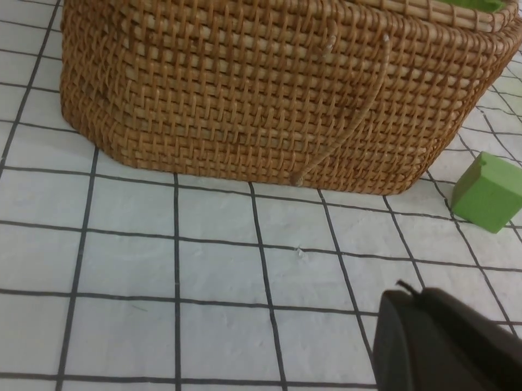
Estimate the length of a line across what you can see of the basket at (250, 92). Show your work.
Real span ≈ 24.8 cm
Edge pixels: (60, 97), (479, 97)
Apparent span = 479 - 60 = 419 px
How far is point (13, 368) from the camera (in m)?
0.20
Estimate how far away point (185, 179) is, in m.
0.30
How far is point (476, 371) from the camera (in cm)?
8.6
